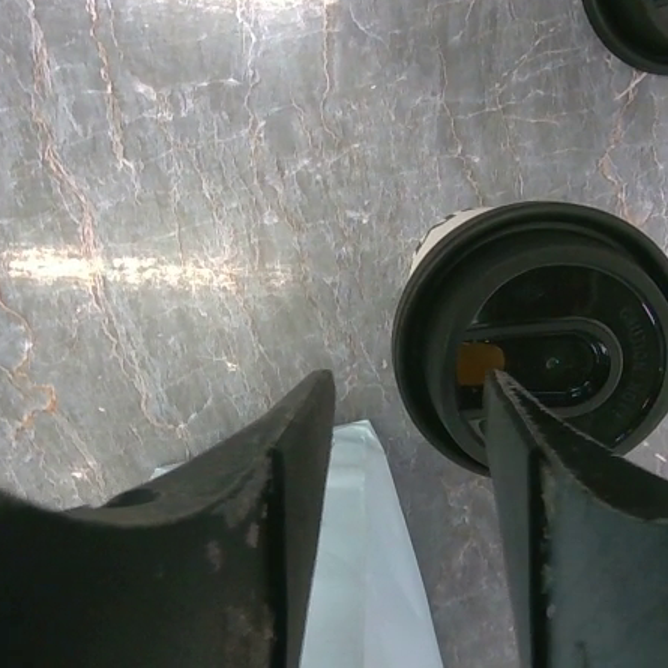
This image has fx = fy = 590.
lateral delta fingertips to the takeout coffee cup at x=547, y=337
(Unit: mm)
right 39
how far do I still have to push forward to be even with the takeout coffee cup at x=547, y=337
(Unit: mm)
19
